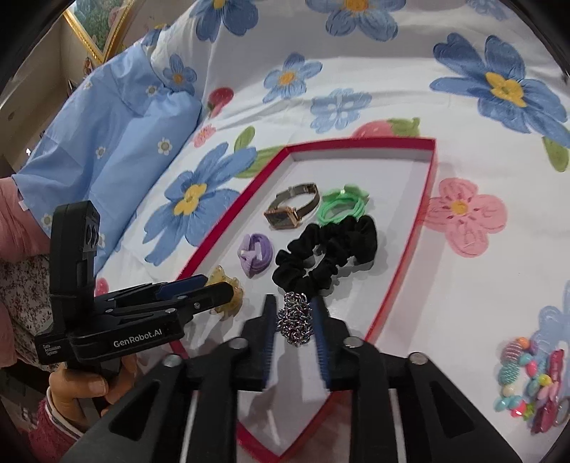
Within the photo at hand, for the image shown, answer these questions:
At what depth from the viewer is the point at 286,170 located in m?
0.297

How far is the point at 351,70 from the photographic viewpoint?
298 mm

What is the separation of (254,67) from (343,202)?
0.451 metres

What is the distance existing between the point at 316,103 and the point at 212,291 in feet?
1.135

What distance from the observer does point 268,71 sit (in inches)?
15.43

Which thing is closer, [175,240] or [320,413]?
[320,413]

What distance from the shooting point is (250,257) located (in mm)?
212

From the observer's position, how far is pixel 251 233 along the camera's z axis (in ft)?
0.827

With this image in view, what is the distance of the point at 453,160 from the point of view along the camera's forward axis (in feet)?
0.536

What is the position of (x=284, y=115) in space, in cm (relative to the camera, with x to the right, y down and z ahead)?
(-1.1, -24.5, 36.6)

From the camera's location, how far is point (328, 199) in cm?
20.3

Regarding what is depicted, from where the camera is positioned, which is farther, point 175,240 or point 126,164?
point 126,164

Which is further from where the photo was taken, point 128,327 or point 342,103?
point 342,103

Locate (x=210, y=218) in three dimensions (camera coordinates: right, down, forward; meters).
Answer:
(-0.116, -0.039, 0.306)

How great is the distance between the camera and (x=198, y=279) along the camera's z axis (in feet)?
0.686

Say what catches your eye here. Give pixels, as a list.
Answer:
- silver chain [294, 322]
- blue pillow [107, 135]

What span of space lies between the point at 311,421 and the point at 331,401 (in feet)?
0.051

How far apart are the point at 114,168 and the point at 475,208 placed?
760mm
